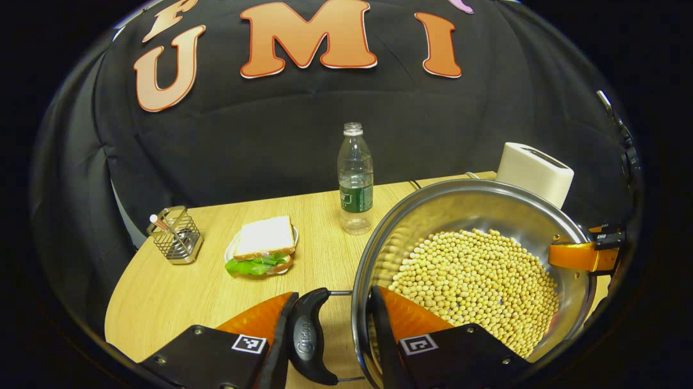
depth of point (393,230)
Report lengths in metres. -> 0.166
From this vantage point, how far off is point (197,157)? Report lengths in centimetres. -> 47.9
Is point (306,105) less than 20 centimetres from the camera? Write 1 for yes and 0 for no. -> 0
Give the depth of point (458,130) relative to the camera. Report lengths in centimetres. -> 57.9
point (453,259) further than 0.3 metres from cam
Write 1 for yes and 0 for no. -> 0
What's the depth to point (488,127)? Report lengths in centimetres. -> 57.3
